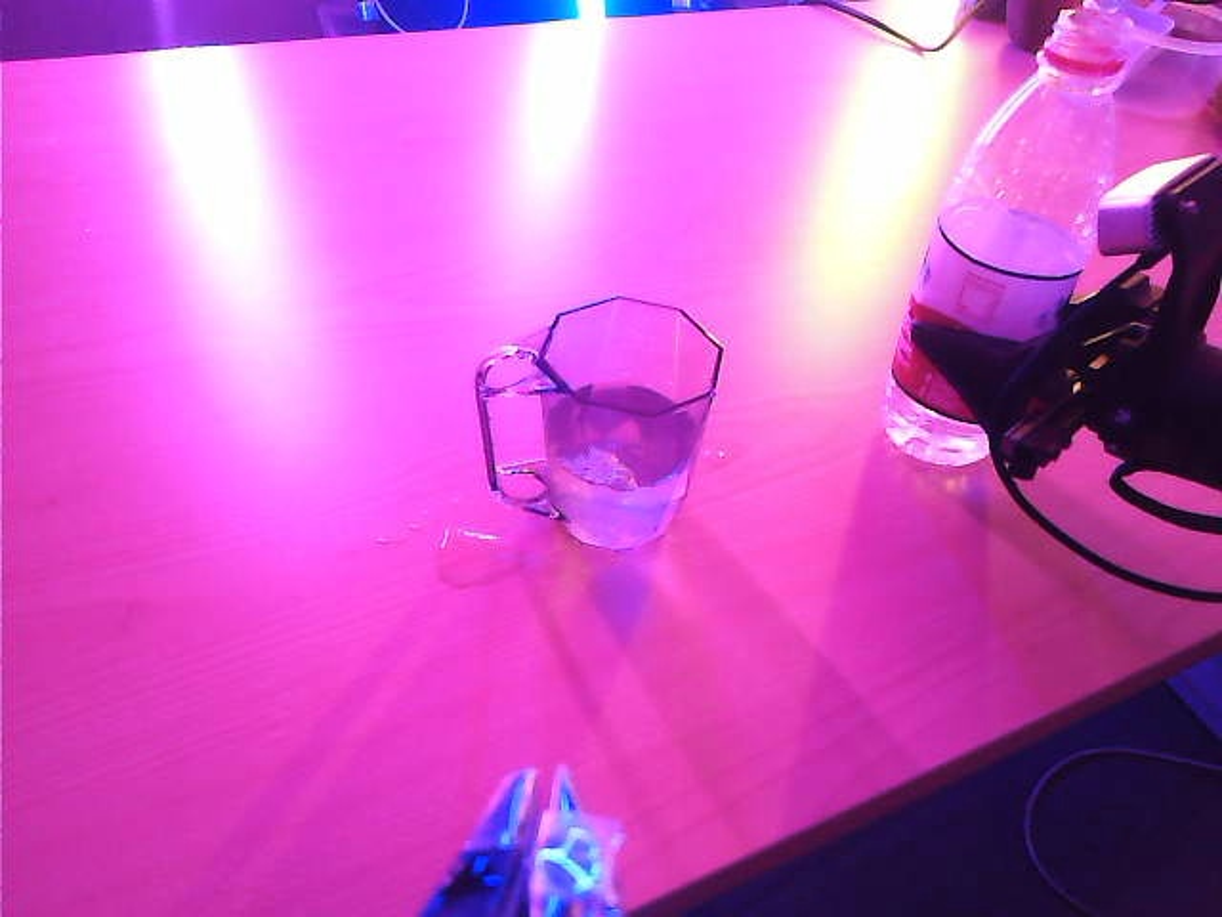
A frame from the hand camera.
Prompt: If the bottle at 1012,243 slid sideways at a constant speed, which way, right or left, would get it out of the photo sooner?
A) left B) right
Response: B)

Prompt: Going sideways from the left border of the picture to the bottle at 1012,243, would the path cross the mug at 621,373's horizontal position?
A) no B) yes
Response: B)

